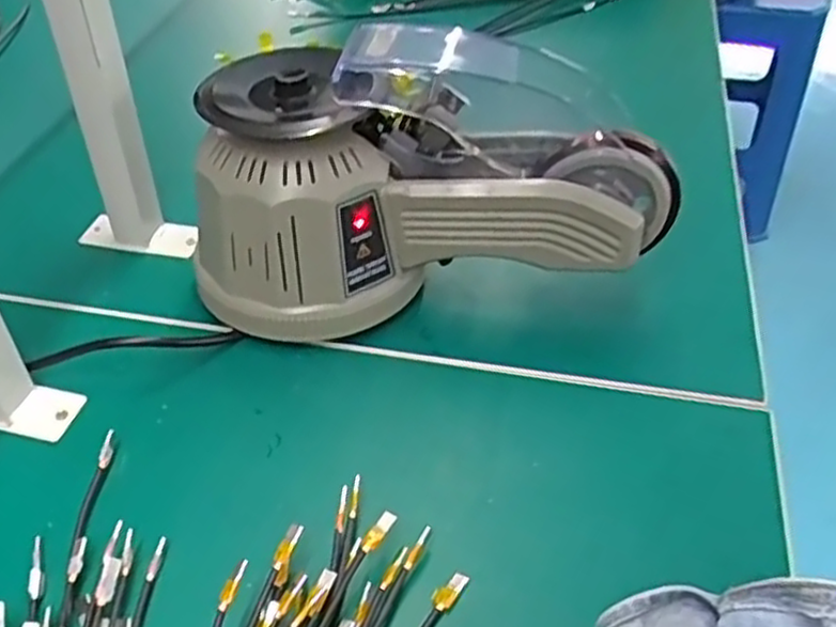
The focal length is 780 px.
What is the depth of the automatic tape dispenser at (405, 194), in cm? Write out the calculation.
Edge pixels: (193, 267), (665, 154)
True size ≈ 30.7 cm
Apparent size = √((665 − 193)² + (267 − 154)²) = 485 px
Depth = focal length × true size / apparent size = 780 × 30.7 / 485 = 49.4 cm
